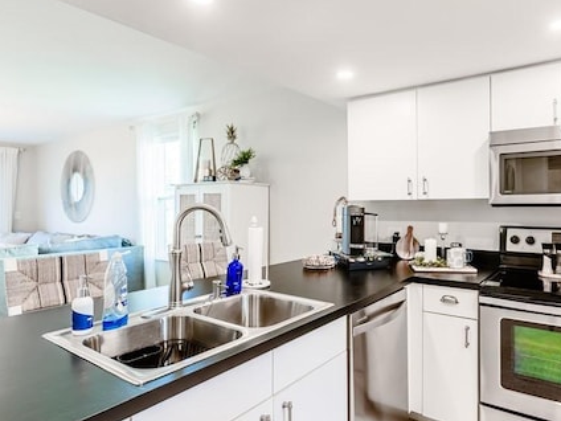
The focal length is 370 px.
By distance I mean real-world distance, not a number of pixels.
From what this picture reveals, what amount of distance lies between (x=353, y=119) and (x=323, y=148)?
621 millimetres

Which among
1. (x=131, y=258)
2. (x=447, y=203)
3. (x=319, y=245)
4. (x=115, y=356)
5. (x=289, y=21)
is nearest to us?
(x=115, y=356)

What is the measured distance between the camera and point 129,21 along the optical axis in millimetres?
1838

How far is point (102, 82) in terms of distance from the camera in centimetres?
380

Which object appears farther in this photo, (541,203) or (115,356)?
(541,203)

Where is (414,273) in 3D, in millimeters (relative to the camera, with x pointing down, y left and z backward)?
(376, -810, -2139)

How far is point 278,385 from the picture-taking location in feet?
4.11

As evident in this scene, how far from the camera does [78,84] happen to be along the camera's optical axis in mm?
3886

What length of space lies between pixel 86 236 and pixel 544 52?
601 centimetres

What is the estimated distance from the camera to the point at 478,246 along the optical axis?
7.96ft

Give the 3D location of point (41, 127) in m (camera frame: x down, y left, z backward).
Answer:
(-1.22, 3.44, -6.04)

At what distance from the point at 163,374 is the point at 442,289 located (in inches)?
60.9

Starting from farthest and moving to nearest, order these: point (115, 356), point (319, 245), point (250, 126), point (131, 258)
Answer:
1. point (131, 258)
2. point (250, 126)
3. point (319, 245)
4. point (115, 356)

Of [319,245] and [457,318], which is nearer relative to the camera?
[457,318]

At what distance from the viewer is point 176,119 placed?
15.7 ft

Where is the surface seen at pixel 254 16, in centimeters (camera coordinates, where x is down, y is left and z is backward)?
(-88, 10, -171)

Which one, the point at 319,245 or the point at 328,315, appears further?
the point at 319,245

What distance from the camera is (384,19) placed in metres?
1.64

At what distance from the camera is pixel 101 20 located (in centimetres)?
253

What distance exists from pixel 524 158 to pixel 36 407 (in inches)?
90.3

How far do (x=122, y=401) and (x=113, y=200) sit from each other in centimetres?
544

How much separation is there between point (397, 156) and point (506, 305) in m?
1.21

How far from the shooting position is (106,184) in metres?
5.98
